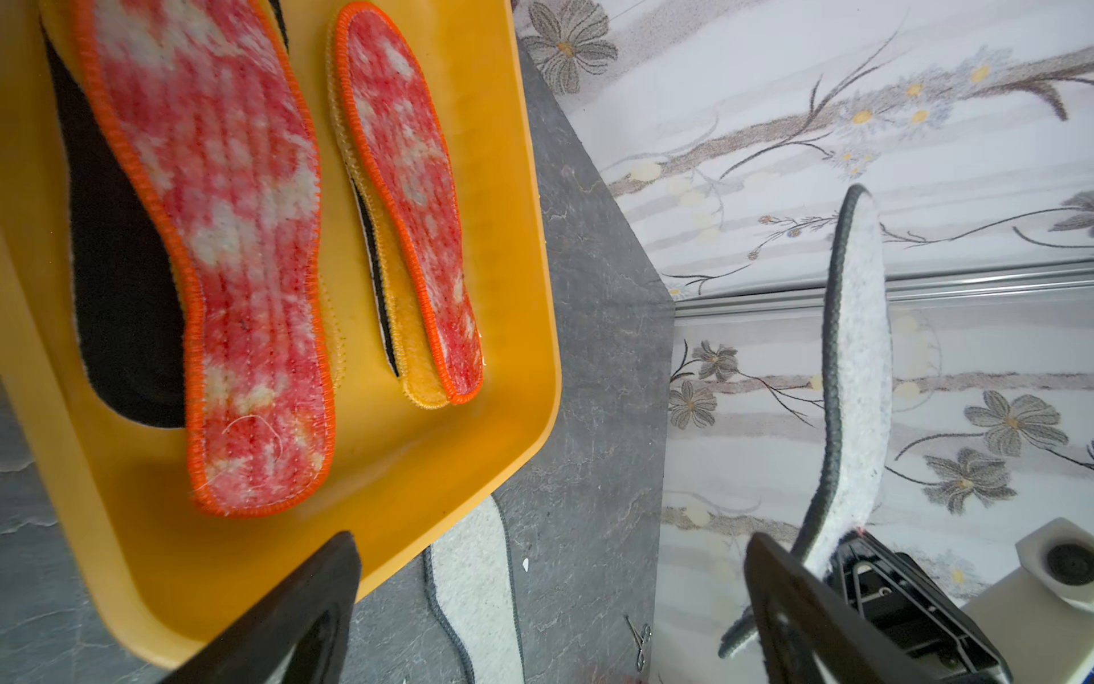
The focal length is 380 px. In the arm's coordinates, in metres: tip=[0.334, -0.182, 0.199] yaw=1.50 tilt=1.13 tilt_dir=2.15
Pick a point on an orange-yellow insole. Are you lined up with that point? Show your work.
Orange-yellow insole: pixel (409, 348)
Going straight down, the gripper lands at: (268, 479)
Offset right in the image ≈ 0.075 m
Offset up in the image ≈ 0.060 m
Image right, in the arm's axes = (cos(yaw), sin(yaw)) = (cos(1.50), sin(1.50)) = (0.071, 0.997)
Image up, in the arm's axes = (-sin(yaw), cos(yaw)) = (-0.997, 0.071)
Move = offset right * image right + offset up * image up = 0.075 * (0.071, 0.997) + 0.060 * (-0.997, 0.071) = (-0.054, 0.079) m
Target = tip + move = (0.334, -0.182) + (-0.054, 0.079) = (0.280, -0.103) m
Length of the move = sqrt((-0.054)^2 + 0.079^2) = 0.096 m
Lined up (within 0.02 m)? 0.096 >= 0.02, so no
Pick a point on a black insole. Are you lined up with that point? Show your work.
Black insole: pixel (118, 296)
Going straight down, the gripper lands at: (268, 479)
Offset right in the image ≈ -0.047 m
Offset up in the image ≈ 0.072 m
Image right, in the arm's axes = (cos(yaw), sin(yaw)) = (cos(1.50), sin(1.50)) = (0.071, 0.997)
Image up, in the arm's axes = (-sin(yaw), cos(yaw)) = (-0.997, 0.071)
Move = offset right * image right + offset up * image up = -0.047 * (0.071, 0.997) + 0.072 * (-0.997, 0.071) = (-0.075, -0.042) m
Target = tip + move = (0.334, -0.182) + (-0.075, -0.042) = (0.259, -0.224) m
Length of the move = sqrt((-0.075)^2 + (-0.042)^2) = 0.086 m
Lined up (within 0.02 m)? 0.086 >= 0.02, so no
